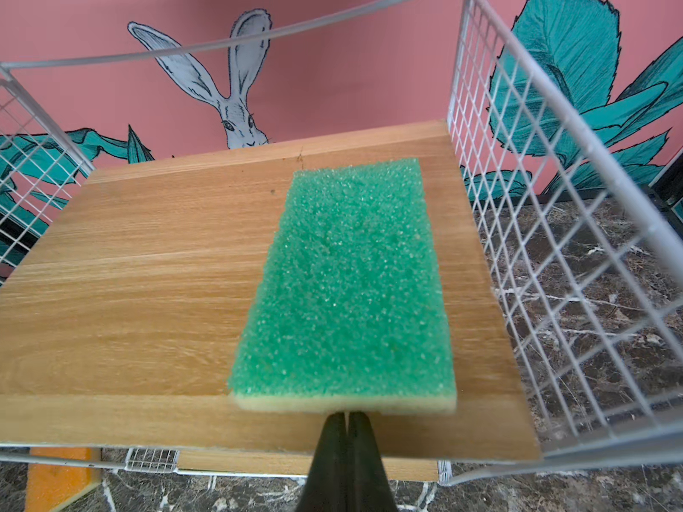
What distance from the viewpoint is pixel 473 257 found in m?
0.137

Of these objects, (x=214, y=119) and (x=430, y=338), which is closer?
(x=430, y=338)

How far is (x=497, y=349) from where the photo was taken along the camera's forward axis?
4.39 inches

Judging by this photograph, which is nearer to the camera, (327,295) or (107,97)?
(327,295)

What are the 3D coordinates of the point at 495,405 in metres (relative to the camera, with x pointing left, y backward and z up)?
(-0.055, -0.101, -0.050)

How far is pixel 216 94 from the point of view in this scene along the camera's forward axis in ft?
1.308

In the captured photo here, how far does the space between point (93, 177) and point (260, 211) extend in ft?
0.551

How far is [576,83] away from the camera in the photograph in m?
0.380

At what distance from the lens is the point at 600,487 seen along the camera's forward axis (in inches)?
10.61

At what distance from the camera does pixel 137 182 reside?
0.224 metres

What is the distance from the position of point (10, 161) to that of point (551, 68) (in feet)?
2.673

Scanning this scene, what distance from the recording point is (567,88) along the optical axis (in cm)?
38.4

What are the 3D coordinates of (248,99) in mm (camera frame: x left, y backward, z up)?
(129, -404, 202)

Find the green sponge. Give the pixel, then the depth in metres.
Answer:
(349, 284), 0.114 metres

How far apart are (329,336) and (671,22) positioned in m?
0.520

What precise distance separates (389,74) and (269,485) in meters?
0.482

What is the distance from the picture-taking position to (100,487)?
333 mm
